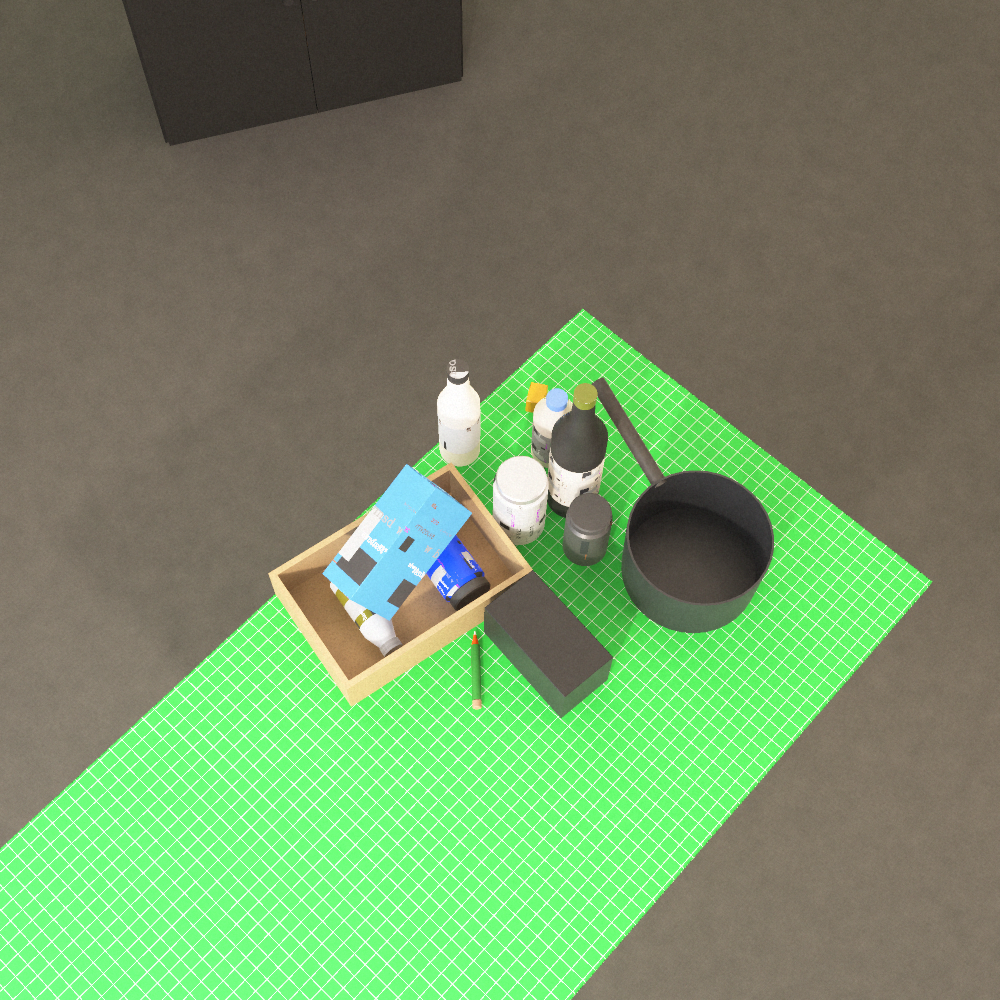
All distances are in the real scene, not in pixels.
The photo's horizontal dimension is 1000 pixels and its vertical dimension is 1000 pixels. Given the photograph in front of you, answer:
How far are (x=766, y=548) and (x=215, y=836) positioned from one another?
32.78 inches

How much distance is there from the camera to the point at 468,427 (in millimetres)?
2010

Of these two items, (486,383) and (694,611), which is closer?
(694,611)

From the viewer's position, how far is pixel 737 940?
2721 millimetres

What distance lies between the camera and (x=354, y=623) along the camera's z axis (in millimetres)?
2003

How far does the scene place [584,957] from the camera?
1.82m

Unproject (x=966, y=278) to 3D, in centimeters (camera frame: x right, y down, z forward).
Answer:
(109.3, -51.9, 336.7)

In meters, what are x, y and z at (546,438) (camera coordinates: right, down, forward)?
(0.066, -0.087, 2.032)

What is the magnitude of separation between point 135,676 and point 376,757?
1.16 meters

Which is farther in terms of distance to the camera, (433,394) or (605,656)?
(433,394)

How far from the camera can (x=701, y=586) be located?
2032 mm

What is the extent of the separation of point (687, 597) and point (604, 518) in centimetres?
18.3

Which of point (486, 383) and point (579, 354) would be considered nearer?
point (579, 354)

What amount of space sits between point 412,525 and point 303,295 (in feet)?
5.19

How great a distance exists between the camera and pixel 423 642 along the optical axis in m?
1.92

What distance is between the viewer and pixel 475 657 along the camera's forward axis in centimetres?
197.4

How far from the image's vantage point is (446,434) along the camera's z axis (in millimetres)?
2034

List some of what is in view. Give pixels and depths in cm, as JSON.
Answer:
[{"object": "bottle", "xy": [576, 451], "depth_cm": 190.0}, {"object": "block", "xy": [535, 395], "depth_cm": 212.7}]
